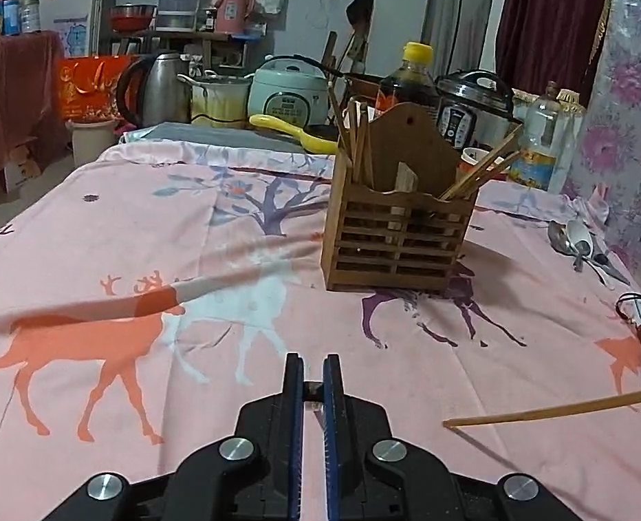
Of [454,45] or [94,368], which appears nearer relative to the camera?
[94,368]

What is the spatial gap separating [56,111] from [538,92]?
2152 mm

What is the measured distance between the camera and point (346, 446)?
83mm

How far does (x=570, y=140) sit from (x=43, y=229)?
3.494 feet

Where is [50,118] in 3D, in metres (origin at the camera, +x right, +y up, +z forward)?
(-1.395, 0.740, 1.780)

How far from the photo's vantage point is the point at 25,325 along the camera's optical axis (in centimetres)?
30.5

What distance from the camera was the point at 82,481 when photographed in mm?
207

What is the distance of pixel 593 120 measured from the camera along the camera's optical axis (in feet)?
2.522

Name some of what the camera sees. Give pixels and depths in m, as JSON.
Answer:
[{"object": "slatted wooden utensil holder", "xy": [397, 233], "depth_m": 0.433}, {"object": "counter", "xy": [50, 412], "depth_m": 0.244}]

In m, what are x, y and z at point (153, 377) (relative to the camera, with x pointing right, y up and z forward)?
(-0.128, -0.090, 0.299)

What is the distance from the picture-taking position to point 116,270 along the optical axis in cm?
40.6

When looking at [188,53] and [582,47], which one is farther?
[188,53]

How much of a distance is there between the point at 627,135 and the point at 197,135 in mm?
940

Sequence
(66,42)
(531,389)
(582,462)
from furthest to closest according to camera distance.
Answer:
1. (66,42)
2. (531,389)
3. (582,462)

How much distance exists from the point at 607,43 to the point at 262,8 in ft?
6.630

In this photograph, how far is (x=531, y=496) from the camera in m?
0.062

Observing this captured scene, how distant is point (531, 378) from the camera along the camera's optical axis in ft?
1.186

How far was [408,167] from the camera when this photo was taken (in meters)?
0.434
